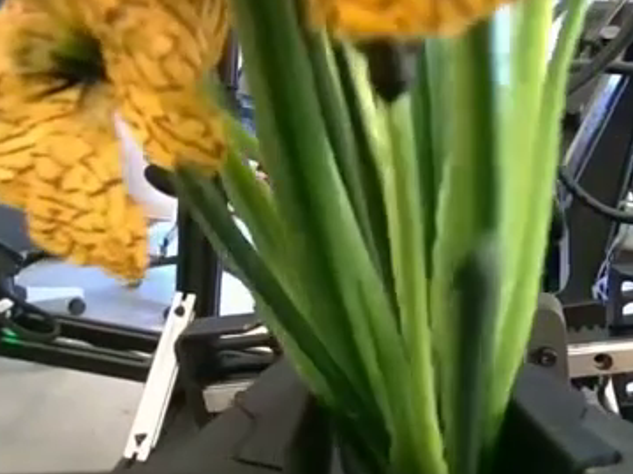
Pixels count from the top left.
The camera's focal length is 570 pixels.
Point 48,203 sits nine centimetres from the camera.
A straight line from point 110,460 to point 22,404 would be forty-one centimetres long.
Depth comparison of point 110,460 and point 316,103: the farther is point 110,460.
Going straight from point 263,348 to point 441,152 covers fourteen centimetres.
Point 22,404 and point 223,332 differ in depth, and the closer of them is point 223,332.
